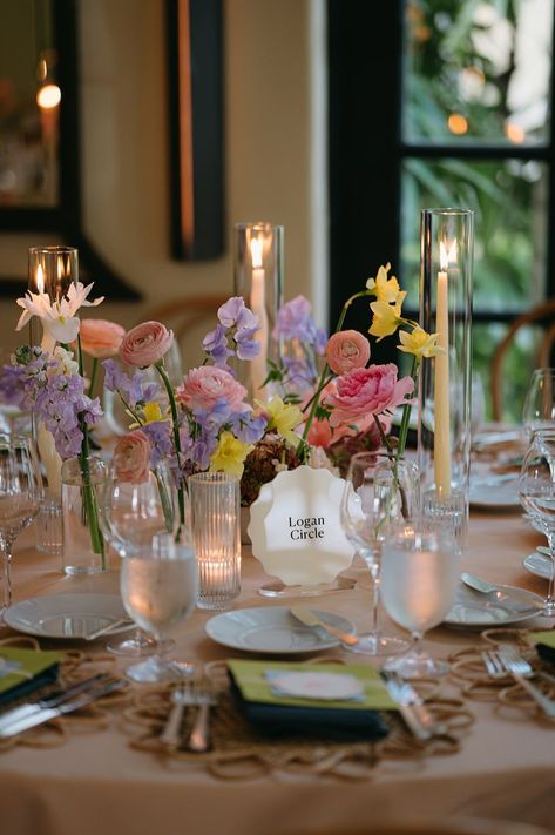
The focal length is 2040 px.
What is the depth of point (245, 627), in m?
2.368
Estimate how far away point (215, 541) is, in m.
2.498
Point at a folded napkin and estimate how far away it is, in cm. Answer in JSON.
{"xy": [310, 709], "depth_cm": 208.3}
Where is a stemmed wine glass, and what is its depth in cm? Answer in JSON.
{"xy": [371, 523], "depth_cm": 232.3}
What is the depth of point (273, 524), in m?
2.581
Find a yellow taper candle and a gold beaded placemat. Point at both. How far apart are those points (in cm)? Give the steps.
Yellow taper candle: pixel (441, 384), depth: about 269.7 cm
Gold beaded placemat: pixel (288, 751), depth: about 205.5 cm
Difference across the image: about 43.1 cm
Depth difference = 269.7 - 205.5 = 64.2 cm
Total distance = sqrt(difference across the image^2 + depth difference^2) = sqrt(43.1^2 + 64.2^2) = 77.3 cm
